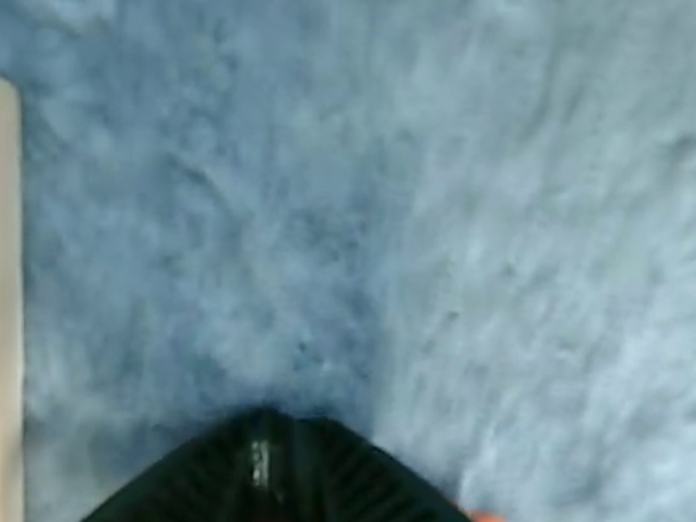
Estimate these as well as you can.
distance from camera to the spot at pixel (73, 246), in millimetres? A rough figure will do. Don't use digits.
One hundred three millimetres

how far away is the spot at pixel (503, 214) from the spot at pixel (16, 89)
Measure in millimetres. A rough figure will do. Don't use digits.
Sixty-six millimetres

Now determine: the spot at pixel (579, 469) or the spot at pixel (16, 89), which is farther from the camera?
The spot at pixel (579, 469)

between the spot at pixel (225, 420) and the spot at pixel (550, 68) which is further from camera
The spot at pixel (225, 420)

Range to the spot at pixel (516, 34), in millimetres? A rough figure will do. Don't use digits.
Ninety millimetres

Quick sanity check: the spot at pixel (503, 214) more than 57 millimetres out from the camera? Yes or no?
Yes

